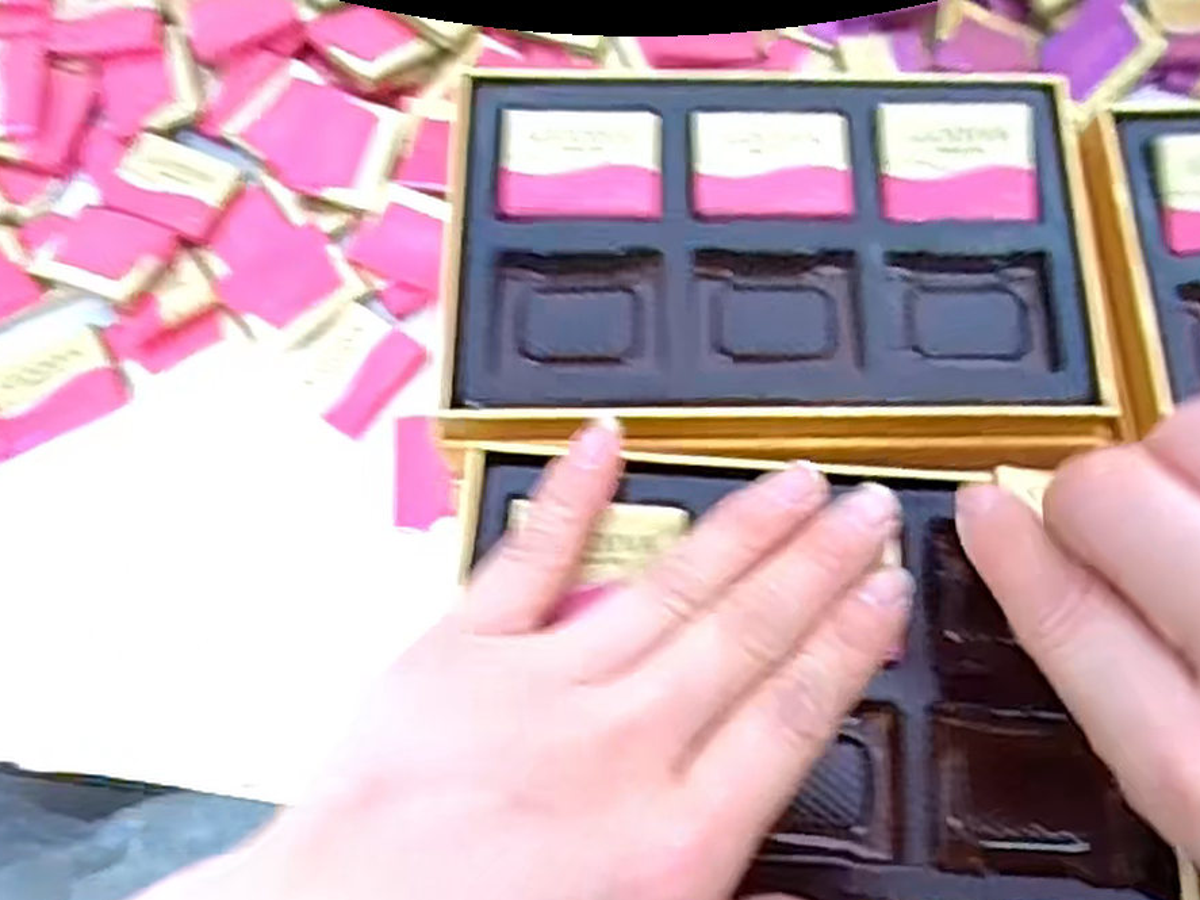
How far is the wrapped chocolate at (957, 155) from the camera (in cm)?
26.7
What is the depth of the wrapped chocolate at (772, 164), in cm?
26.6
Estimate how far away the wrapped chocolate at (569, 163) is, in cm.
26.6
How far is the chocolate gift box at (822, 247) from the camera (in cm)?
25.9
